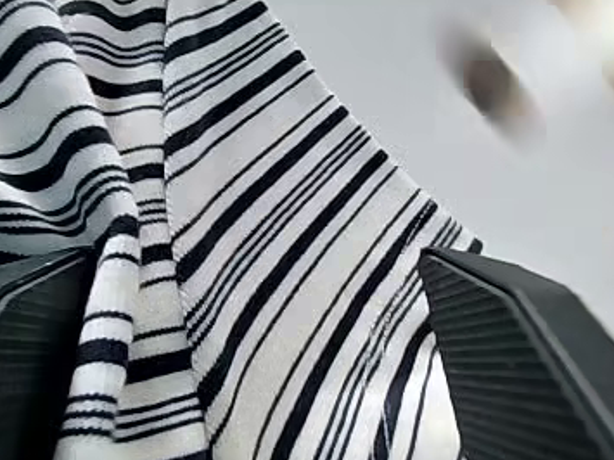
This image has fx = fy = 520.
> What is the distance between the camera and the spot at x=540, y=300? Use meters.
0.073 m
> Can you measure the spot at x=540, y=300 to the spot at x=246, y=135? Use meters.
0.084 m
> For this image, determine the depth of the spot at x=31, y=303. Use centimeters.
7.3 cm
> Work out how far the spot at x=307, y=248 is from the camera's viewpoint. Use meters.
0.131 m
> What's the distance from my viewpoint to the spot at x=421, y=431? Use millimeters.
124 mm
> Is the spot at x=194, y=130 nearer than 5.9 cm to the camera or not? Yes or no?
no
